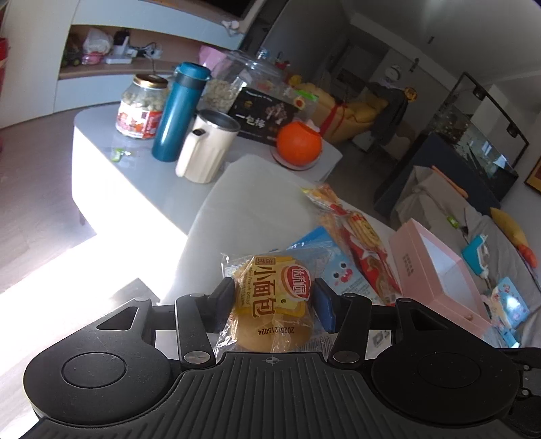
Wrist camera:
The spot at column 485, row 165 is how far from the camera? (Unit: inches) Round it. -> 65 in.
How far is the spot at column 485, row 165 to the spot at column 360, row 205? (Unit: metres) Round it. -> 1.32 m.
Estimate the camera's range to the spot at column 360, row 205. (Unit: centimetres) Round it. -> 205 cm.
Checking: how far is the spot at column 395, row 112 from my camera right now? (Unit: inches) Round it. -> 68 in.
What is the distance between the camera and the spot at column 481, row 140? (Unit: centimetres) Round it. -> 158 cm.
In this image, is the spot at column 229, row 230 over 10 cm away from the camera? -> Yes.
